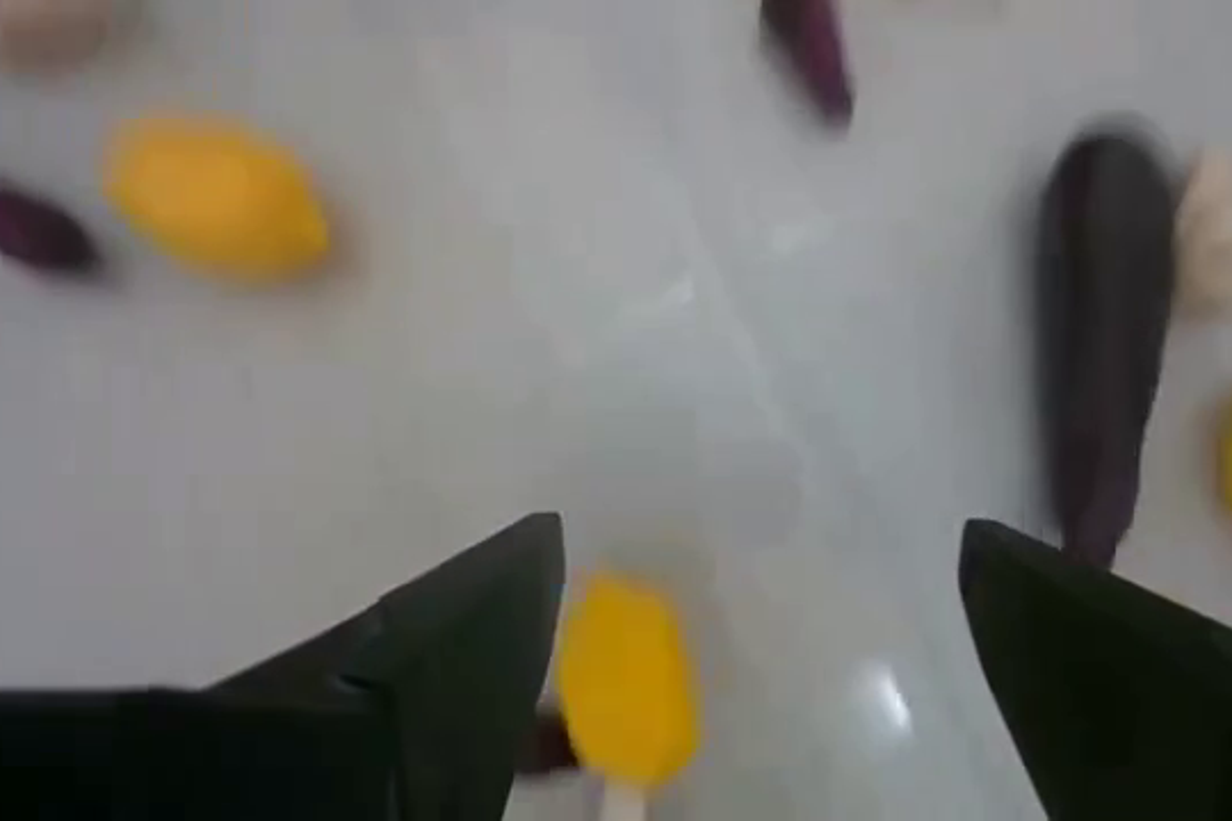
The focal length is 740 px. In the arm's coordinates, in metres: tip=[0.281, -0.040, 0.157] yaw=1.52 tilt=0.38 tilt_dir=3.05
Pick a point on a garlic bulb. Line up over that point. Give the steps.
Garlic bulb: pixel (1230, 229)
Spot straight below the gripper: (719, 475)
Offset right in the picture ≈ 0.175 m
Offset up in the picture ≈ 0.085 m
Picture right, in the arm's axes = (cos(yaw), sin(yaw)) = (cos(1.52), sin(1.52)) = (0.051, 0.999)
Picture up, in the arm's axes = (-sin(yaw), cos(yaw)) = (-0.999, 0.051)
Move = offset right × picture right + offset up × picture up = 0.175 × (0.051, 0.999) + 0.085 × (-0.999, 0.051) = (-0.076, 0.179) m
Goal = tip + move = (0.281, -0.040) + (-0.076, 0.179) = (0.205, 0.139) m
Length of the move = √((-0.076)² + 0.179²) = 0.194 m
Lined up before moving (within 0.02 m)? 0.194 ≥ 0.02, so no
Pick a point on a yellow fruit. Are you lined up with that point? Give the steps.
Yellow fruit: pixel (628, 680)
Spot straight below the gripper: (719, 475)
Offset right in the picture ≈ -0.030 m
Offset up in the picture ≈ -0.063 m
Picture right, in the arm's axes = (cos(yaw), sin(yaw)) = (cos(1.52), sin(1.52)) = (0.051, 0.999)
Picture up, in the arm's axes = (-sin(yaw), cos(yaw)) = (-0.999, 0.051)
Move = offset right × picture right + offset up × picture up = -0.030 × (0.051, 0.999) + (-0.063) × (-0.999, 0.051) = (0.061, -0.033) m
Goal = tip + move = (0.281, -0.040) + (0.061, -0.033) = (0.342, -0.073) m
Length of the move = √(0.061² + (-0.033)²) = 0.069 m
Lined up (within 0.02 m)? 0.069 ≥ 0.02, so no
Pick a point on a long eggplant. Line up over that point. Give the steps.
Long eggplant: pixel (1100, 320)
Spot straight below the gripper: (719, 475)
Offset right in the picture ≈ 0.129 m
Offset up in the picture ≈ 0.054 m
Picture right, in the arm's axes = (cos(yaw), sin(yaw)) = (cos(1.52), sin(1.52)) = (0.051, 0.999)
Picture up, in the arm's axes = (-sin(yaw), cos(yaw)) = (-0.999, 0.051)
Move = offset right × picture right + offset up × picture up = 0.129 × (0.051, 0.999) + 0.054 × (-0.999, 0.051) = (-0.047, 0.132) m
Goal = tip + move = (0.281, -0.040) + (-0.047, 0.132) = (0.234, 0.092) m
Length of the move = √((-0.047)² + 0.132²) = 0.140 m
Lined up before moving (within 0.02 m)? 0.140 ≥ 0.02, so no
